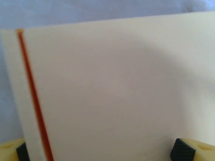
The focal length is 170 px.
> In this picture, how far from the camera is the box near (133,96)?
The box near (133,96) is at a depth of 9.5 centimeters.
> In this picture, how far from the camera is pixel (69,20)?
Pixel (69,20) is at a depth of 11.3 centimeters.
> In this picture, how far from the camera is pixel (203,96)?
Pixel (203,96) is at a depth of 11.1 centimeters.
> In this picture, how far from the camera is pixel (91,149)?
Pixel (91,149) is at a depth of 8.4 centimeters.
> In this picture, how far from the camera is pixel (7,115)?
Pixel (7,115) is at a depth of 9.5 centimeters.
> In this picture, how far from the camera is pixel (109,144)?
Pixel (109,144) is at a depth of 8.8 centimeters.
